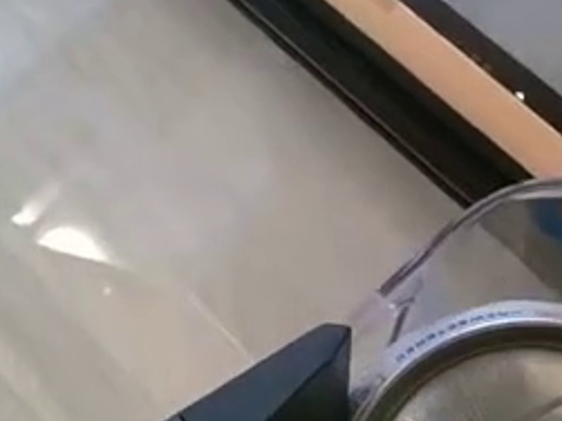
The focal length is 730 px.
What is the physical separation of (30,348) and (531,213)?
17.7cm

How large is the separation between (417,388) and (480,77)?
6.74 inches

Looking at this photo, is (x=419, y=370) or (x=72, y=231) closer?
(x=419, y=370)

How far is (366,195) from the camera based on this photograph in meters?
0.26

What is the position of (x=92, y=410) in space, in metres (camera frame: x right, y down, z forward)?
(-0.060, 0.066, 0.262)

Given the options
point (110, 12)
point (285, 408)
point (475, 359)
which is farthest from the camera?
point (110, 12)

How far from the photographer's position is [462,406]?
0.335 feet

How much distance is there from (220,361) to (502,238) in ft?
0.34

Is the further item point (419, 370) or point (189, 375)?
point (189, 375)

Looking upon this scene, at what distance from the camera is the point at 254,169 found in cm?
27.5

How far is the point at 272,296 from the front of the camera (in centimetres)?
25.8

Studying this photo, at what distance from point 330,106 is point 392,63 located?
0.03 m

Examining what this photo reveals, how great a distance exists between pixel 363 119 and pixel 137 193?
0.09m

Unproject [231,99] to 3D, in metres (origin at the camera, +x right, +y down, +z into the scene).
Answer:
(-0.016, -0.041, 0.287)

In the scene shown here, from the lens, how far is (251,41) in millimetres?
293

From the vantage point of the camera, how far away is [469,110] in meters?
0.24

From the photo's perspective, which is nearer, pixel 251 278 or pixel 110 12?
pixel 251 278

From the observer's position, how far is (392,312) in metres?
0.24

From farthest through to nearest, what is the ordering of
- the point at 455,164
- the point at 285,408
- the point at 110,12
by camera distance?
the point at 110,12
the point at 455,164
the point at 285,408

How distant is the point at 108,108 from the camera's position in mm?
298

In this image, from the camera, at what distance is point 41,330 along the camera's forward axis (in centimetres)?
27.6

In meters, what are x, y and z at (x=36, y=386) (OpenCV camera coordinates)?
(-0.079, 0.059, 0.270)

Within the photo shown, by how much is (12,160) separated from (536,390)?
24.5cm
